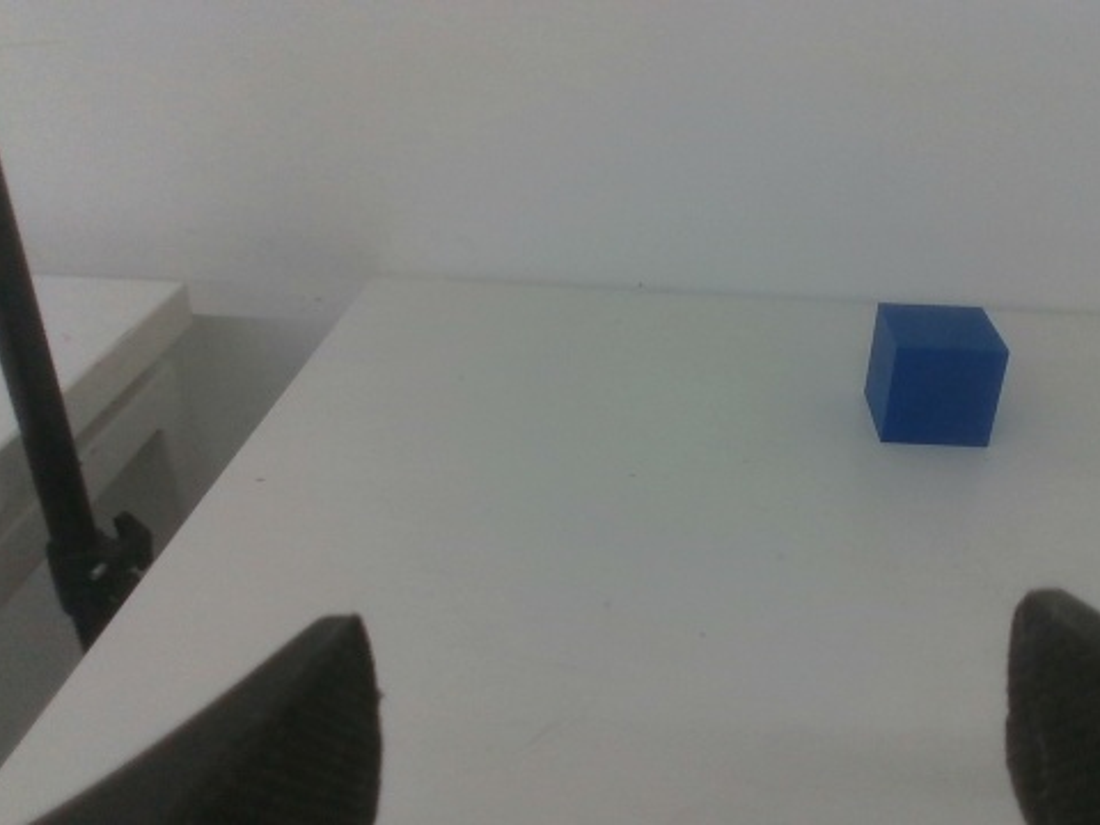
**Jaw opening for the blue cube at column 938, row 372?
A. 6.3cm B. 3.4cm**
A.

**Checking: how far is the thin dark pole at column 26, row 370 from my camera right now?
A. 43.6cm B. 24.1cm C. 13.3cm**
A.

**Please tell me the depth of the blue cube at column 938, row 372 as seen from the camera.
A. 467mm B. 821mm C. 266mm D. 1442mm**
A.

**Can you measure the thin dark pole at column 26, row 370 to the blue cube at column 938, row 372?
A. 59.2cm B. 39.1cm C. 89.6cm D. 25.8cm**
B.

